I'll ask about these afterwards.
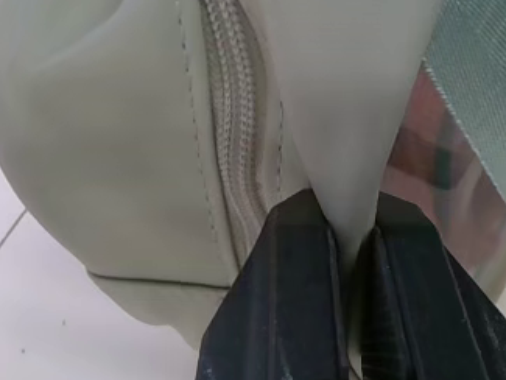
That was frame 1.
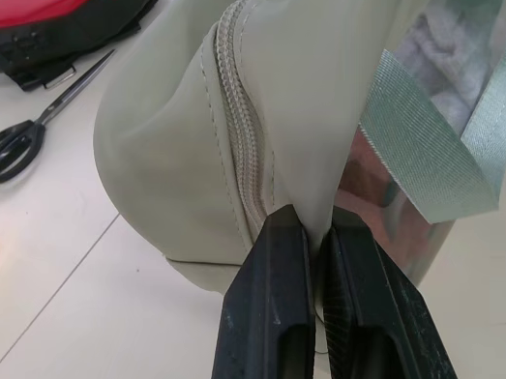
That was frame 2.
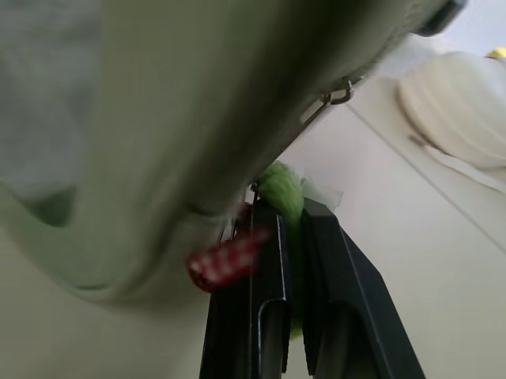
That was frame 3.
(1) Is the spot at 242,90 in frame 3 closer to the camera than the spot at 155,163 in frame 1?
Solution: yes
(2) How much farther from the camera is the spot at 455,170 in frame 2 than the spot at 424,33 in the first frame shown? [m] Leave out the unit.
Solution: 0.030
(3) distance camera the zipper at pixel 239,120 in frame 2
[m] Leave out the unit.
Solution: 0.096
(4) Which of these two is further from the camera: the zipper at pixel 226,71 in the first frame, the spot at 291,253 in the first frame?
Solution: zipper at pixel 226,71 in the first frame
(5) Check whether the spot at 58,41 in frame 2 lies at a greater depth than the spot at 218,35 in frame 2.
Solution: yes
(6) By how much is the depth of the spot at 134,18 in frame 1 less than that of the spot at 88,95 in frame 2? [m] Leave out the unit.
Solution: 0.272
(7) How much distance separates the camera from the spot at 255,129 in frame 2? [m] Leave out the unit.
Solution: 0.095
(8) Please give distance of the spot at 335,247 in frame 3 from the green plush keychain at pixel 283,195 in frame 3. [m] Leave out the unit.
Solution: 0.020
